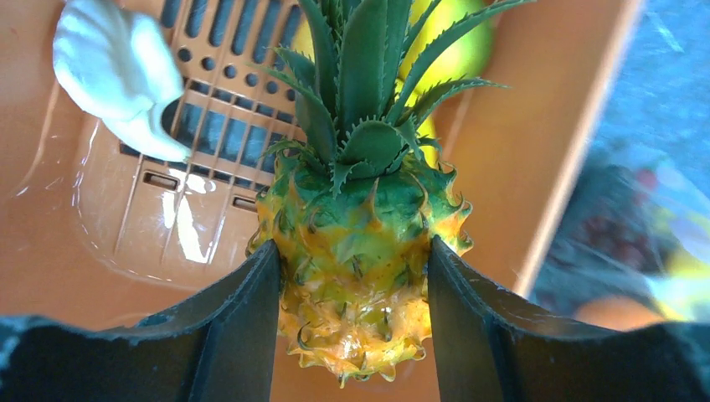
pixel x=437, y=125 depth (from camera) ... 28 cm
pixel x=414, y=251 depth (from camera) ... 13 cm
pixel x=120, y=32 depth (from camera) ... 19 cm
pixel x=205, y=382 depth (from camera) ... 7 cm
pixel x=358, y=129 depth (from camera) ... 12 cm
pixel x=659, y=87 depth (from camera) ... 40 cm
